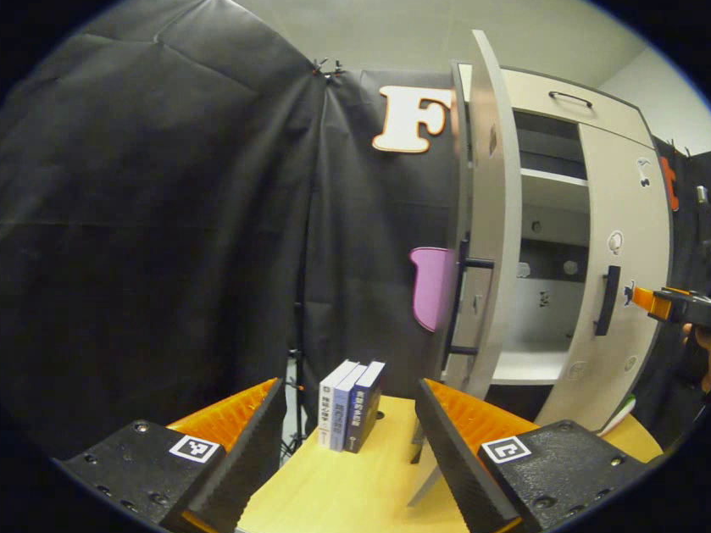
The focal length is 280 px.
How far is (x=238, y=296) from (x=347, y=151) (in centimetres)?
60.1

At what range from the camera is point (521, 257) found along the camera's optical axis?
629 millimetres

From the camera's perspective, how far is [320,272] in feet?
2.635

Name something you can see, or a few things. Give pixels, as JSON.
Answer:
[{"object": "table", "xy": [353, 498]}]

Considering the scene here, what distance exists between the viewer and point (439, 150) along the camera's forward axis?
71.5 centimetres

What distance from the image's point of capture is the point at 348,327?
2.802ft

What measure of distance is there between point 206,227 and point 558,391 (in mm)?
776

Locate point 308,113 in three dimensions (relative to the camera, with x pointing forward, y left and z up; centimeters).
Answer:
(72.0, 14.8, 55.0)

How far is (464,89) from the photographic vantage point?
39.9cm

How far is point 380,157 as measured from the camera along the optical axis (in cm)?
77.7

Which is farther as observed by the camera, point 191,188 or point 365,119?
point 365,119

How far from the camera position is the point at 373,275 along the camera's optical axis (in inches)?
32.32

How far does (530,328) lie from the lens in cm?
62.4

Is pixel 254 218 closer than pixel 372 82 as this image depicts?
Yes

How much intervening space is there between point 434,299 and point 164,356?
711 mm

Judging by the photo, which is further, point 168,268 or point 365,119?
point 365,119

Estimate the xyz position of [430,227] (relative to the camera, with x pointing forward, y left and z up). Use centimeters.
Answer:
(75.6, -21.9, 12.8)

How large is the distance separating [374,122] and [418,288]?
626 mm
